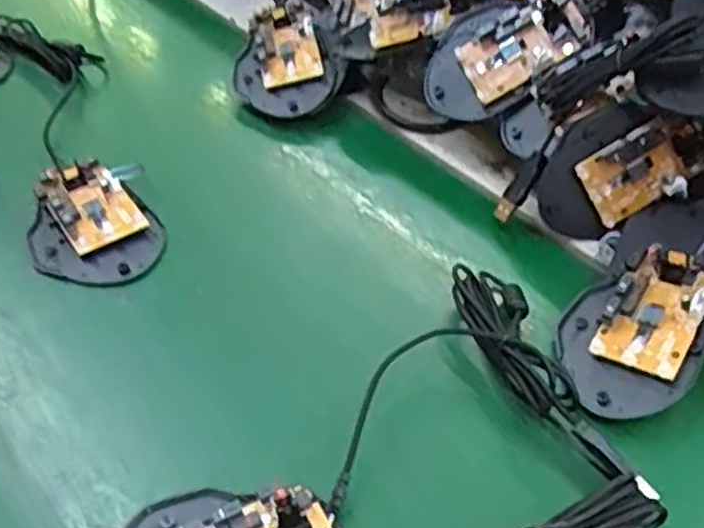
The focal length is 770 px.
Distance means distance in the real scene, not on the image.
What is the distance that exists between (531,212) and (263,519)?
248mm

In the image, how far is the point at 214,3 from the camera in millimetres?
708

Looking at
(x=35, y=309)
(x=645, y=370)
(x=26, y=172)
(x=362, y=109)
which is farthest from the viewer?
(x=362, y=109)

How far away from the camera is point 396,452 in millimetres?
376

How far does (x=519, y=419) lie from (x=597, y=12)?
0.262 m

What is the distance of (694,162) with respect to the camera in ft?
1.450

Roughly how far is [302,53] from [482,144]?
0.147 meters

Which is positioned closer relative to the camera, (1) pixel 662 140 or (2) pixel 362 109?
(1) pixel 662 140

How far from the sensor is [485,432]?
39.1 centimetres

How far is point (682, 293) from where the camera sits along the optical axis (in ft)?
1.299

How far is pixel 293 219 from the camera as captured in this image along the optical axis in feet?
1.586

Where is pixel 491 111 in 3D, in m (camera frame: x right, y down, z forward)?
(0.090, -0.098, 0.492)

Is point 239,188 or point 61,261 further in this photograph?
point 239,188

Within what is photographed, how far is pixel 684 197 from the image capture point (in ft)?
1.467

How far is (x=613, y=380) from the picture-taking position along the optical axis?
1.261 feet

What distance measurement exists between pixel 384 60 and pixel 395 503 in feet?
1.089

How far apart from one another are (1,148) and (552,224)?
36.8cm

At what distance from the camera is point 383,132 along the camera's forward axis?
0.561 metres

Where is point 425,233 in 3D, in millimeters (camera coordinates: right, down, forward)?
(46, -19, 482)

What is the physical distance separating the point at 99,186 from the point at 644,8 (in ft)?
1.172

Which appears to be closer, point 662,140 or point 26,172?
point 662,140

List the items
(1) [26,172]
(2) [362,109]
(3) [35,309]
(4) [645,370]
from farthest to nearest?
(2) [362,109] → (1) [26,172] → (3) [35,309] → (4) [645,370]

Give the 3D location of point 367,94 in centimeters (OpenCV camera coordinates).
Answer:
(1.2, -12.4, 56.7)
